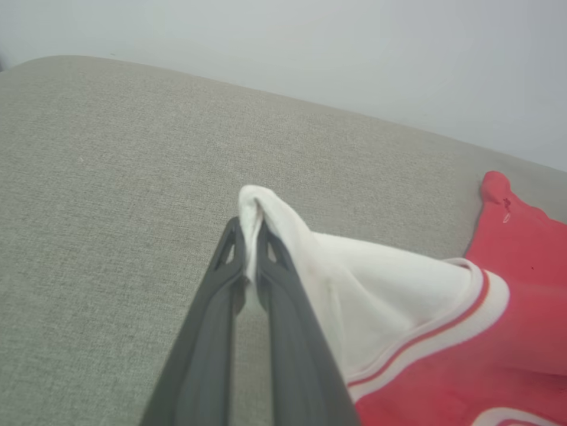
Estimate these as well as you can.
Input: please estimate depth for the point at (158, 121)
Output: 11.6 in
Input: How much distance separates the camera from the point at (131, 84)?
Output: 13.7 in
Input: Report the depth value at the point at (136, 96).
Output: 12.8 in
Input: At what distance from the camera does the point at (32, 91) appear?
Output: 11.5 in
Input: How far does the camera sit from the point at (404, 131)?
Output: 16.9 in
